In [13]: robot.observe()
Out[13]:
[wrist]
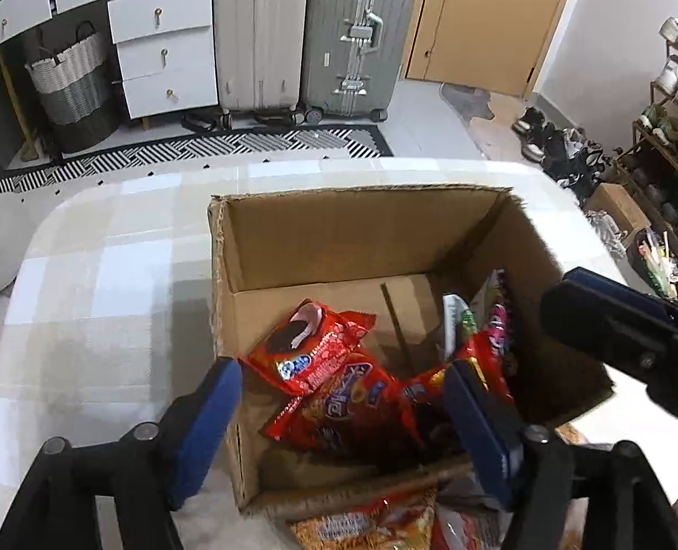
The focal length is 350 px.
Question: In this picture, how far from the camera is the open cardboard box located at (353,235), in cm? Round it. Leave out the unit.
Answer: 22

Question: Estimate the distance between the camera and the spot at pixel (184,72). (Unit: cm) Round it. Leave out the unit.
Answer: 95

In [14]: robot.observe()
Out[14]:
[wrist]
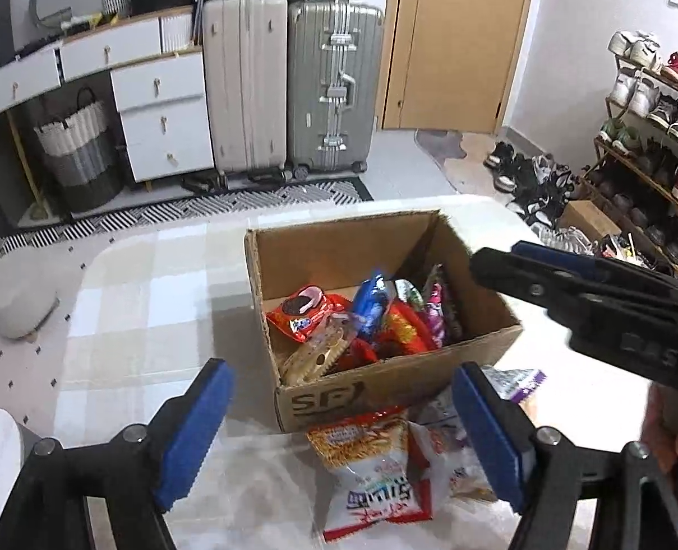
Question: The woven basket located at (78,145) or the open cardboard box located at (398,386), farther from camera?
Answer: woven basket

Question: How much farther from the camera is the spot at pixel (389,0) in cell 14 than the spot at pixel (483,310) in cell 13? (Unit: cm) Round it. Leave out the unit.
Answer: 113

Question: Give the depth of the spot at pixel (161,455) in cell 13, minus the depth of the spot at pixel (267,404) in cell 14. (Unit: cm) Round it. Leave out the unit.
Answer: -24

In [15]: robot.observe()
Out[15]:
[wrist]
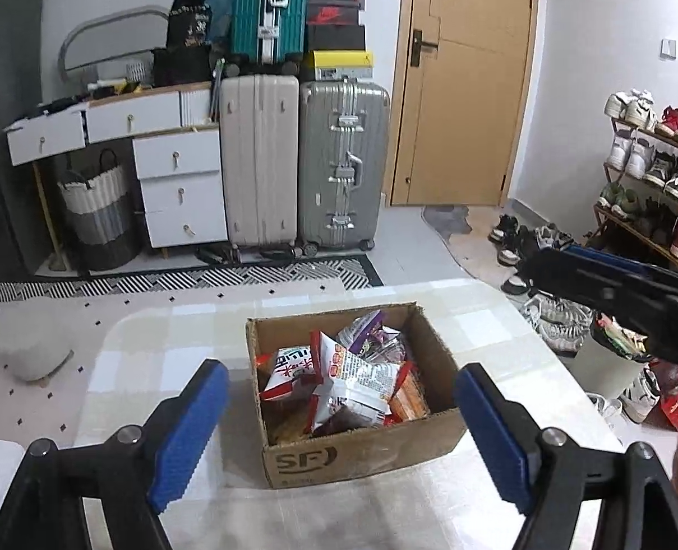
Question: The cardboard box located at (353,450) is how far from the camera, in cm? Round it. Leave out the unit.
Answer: 26

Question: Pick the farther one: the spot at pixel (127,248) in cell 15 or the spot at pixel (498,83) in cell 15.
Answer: spot at pixel (498,83) in cell 15

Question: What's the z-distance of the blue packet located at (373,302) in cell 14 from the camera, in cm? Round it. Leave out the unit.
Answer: 31

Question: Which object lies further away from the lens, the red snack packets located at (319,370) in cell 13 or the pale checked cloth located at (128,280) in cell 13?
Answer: pale checked cloth

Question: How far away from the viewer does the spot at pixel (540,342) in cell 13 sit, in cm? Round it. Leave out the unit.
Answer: 19

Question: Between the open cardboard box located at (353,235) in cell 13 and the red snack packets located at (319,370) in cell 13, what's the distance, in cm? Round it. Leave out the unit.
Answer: 9

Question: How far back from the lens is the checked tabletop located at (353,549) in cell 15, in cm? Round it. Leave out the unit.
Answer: 25

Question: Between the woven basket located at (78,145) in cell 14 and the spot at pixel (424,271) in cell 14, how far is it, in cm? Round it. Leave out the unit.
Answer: 140

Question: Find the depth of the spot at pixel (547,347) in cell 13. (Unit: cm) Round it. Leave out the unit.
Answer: 19

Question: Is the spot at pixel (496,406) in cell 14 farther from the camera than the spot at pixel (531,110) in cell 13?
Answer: No.

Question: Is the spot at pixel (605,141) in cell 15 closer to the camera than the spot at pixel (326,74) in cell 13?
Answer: No.

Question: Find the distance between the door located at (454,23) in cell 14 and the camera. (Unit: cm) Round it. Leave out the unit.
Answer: 151

